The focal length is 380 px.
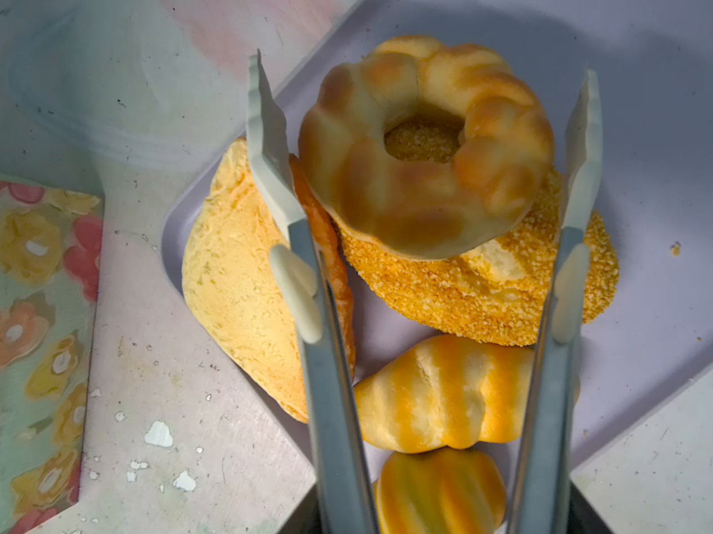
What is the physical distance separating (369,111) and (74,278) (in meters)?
0.227

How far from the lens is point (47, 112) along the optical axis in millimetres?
300

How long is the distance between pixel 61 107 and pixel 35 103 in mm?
18

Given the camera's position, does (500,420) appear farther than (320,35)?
No

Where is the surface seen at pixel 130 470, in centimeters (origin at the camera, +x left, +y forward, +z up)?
(15.4, 30.1, -13.5)

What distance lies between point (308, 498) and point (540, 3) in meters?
0.238

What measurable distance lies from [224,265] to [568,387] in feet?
0.567

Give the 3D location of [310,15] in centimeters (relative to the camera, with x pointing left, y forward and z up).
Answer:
(2.4, 24.1, 13.9)

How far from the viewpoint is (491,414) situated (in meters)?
0.183

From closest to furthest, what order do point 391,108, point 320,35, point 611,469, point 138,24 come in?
1. point 391,108
2. point 611,469
3. point 320,35
4. point 138,24

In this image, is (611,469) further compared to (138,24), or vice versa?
(138,24)

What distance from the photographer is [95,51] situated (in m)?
0.287

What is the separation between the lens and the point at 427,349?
0.200m

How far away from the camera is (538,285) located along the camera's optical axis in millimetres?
162

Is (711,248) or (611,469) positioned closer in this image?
(711,248)

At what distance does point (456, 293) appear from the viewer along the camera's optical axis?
0.165 m

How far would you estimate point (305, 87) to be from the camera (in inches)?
9.56

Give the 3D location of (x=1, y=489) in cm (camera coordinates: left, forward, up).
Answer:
(20.2, 26.6, -12.2)

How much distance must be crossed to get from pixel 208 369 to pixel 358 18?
0.747 ft

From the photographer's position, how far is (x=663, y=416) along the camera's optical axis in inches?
7.30

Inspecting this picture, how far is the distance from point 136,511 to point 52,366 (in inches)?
4.40

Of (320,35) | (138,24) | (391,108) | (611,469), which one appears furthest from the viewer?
(138,24)

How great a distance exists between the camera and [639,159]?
0.183m
